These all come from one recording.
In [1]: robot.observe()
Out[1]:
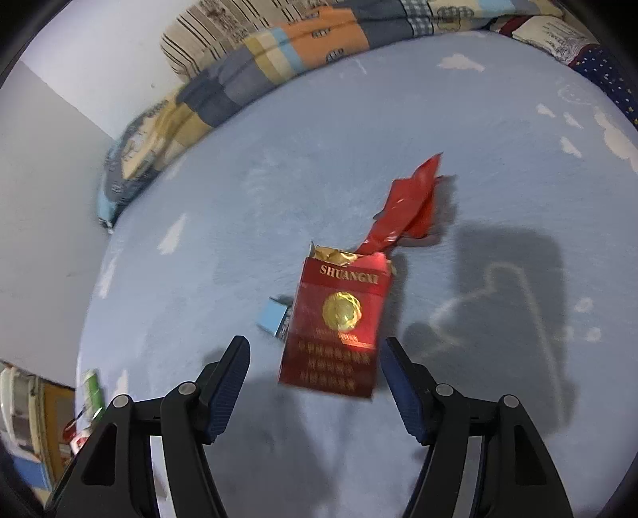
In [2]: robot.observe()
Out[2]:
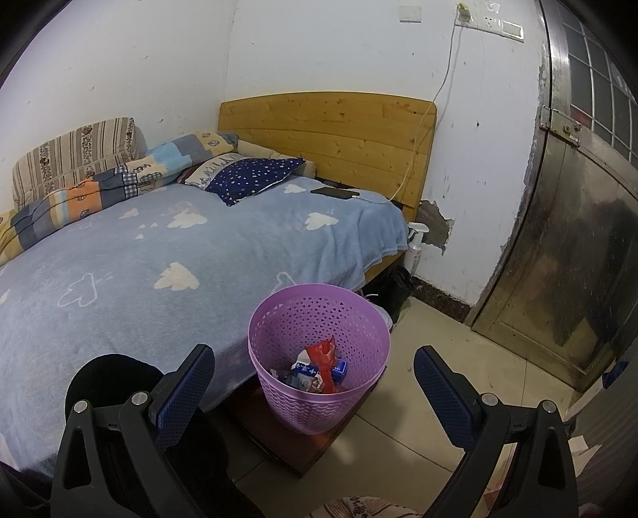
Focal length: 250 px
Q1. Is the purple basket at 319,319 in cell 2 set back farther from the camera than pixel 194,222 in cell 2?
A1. No

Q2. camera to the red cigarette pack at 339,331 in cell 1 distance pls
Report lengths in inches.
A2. 5.2in

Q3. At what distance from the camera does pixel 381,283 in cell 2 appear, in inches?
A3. 32.3in

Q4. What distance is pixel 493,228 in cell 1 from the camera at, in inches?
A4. 5.5in

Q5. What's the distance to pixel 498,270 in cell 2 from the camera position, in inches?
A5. 27.9in

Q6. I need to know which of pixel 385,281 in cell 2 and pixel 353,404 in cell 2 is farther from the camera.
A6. Pixel 385,281 in cell 2

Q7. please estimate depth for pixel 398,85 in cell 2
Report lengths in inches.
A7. 25.8in

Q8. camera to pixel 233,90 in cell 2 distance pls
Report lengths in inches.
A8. 46.0in

